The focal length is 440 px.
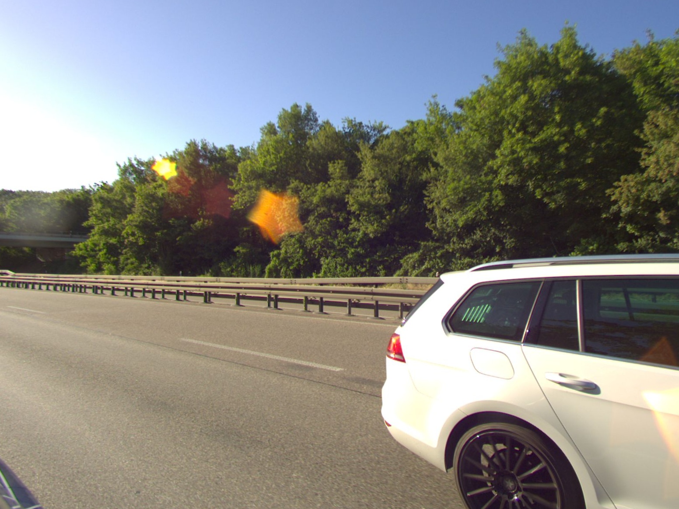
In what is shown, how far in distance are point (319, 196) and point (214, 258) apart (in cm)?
1765

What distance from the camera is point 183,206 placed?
47745 millimetres

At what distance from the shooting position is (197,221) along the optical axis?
4660 cm

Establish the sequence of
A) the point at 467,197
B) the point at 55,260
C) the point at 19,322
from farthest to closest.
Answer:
the point at 55,260 → the point at 467,197 → the point at 19,322

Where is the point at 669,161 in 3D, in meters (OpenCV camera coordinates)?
(13.15, -3.63, 17.27)

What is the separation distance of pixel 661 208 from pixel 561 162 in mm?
4676

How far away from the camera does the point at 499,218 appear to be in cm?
2603

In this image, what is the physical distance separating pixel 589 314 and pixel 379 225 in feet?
97.2

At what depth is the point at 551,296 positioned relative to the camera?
2254mm

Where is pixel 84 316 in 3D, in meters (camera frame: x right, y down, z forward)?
(-7.17, 1.71, 12.35)

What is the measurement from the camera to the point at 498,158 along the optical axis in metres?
22.9

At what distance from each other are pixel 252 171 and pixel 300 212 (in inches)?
308

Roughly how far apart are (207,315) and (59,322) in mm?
3593

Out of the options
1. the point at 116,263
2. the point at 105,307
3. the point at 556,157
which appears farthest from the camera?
the point at 116,263

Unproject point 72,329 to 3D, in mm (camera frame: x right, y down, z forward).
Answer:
(-6137, 1675, 10092)

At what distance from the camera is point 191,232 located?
47058mm

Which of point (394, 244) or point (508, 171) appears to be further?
point (394, 244)

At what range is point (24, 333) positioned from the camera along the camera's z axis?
963cm

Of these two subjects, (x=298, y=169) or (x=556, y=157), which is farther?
(x=298, y=169)

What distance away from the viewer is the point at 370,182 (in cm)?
3392

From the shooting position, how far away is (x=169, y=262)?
50.5m

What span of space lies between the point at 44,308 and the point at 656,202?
83.9 feet

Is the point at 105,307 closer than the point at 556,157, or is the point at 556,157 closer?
the point at 105,307
